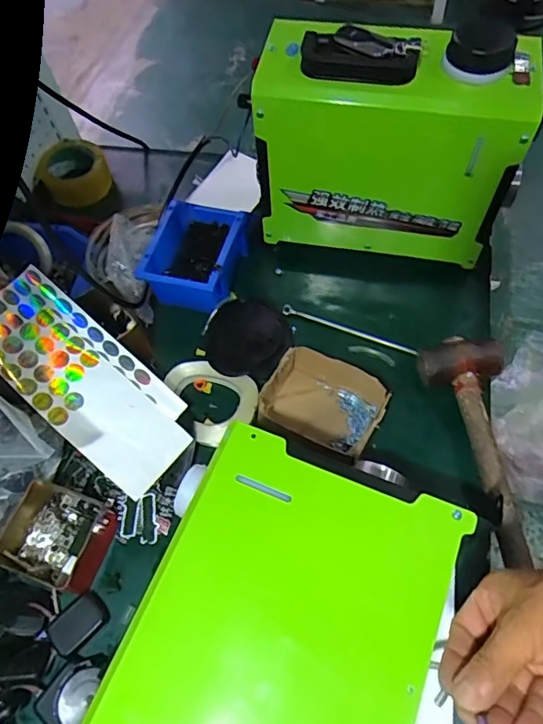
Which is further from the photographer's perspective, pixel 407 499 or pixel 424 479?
pixel 424 479

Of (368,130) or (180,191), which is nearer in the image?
(368,130)

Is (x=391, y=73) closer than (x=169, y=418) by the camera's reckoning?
Yes

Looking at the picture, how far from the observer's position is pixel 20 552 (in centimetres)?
59.4

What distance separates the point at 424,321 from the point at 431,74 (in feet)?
1.01

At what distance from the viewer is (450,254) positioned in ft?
2.33

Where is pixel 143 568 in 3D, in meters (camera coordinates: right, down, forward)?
(-0.144, 0.233, 0.588)

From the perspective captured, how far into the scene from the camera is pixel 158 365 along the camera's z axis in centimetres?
70.4

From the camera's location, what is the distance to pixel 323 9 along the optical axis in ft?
6.58

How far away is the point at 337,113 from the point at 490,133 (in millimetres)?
160

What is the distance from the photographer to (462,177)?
1.952 feet

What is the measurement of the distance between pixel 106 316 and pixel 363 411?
0.38 meters

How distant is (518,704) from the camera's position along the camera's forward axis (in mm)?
338

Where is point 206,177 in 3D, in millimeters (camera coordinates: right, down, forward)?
(-105, -299, 841)

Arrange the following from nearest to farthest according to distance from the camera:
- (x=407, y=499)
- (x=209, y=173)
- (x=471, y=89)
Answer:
(x=407, y=499) < (x=471, y=89) < (x=209, y=173)

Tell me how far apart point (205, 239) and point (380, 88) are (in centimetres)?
34.0

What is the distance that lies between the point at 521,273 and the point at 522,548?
128.7 centimetres

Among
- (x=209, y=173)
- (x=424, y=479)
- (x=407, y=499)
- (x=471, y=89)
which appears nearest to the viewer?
(x=407, y=499)

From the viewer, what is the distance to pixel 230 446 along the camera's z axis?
19.86 inches

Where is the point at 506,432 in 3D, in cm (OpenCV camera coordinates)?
(50.9, 15.2, 112.5)

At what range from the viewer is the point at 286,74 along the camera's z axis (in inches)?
21.48

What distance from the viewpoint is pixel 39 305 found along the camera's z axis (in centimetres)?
62.7

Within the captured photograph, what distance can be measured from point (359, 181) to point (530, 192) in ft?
4.60
